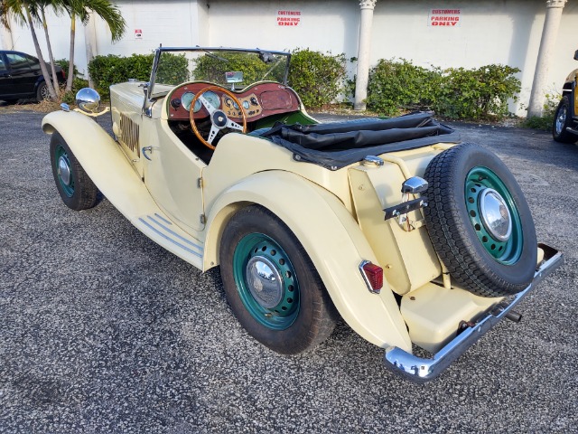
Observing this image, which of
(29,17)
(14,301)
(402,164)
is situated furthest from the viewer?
(29,17)

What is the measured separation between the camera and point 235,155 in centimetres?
255

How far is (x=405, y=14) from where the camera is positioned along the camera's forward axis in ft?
39.2

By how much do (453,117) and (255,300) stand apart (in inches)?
406

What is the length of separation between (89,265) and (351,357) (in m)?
2.11

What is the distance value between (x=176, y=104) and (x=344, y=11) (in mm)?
10438

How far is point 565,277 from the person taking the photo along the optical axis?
3.26m

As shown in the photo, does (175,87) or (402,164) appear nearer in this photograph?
(402,164)

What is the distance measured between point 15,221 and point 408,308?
12.5 feet

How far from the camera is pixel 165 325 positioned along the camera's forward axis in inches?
102

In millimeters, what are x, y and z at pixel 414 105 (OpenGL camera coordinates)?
(3353, 2990, -11711)

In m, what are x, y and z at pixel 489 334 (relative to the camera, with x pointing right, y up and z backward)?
(1.17, -0.69, -2.55)

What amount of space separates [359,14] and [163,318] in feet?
38.2

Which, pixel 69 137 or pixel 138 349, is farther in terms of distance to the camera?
pixel 69 137

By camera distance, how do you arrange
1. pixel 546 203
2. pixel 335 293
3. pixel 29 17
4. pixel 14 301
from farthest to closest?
pixel 29 17 → pixel 546 203 → pixel 14 301 → pixel 335 293

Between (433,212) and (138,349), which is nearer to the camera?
(433,212)

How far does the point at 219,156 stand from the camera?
104 inches

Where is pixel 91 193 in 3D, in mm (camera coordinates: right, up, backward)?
(-1863, 217, -4125)

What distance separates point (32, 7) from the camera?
10188 mm

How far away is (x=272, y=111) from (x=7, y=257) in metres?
2.43

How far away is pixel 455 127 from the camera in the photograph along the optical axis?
10.2m

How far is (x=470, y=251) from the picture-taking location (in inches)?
76.5

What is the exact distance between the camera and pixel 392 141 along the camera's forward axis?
257 cm
